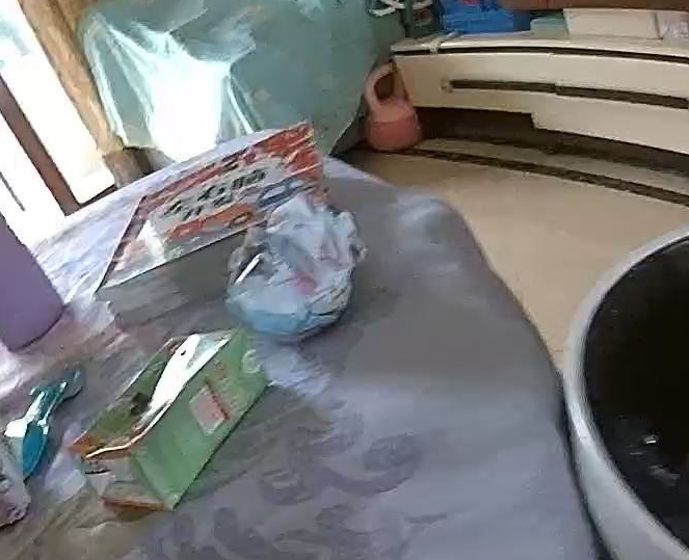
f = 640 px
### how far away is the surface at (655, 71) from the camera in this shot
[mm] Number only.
1097

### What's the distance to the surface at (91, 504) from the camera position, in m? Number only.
0.24

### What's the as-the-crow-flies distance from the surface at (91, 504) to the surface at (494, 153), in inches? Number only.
58

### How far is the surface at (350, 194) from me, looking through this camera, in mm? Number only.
415

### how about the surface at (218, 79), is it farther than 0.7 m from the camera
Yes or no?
Yes

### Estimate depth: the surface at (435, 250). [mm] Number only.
312

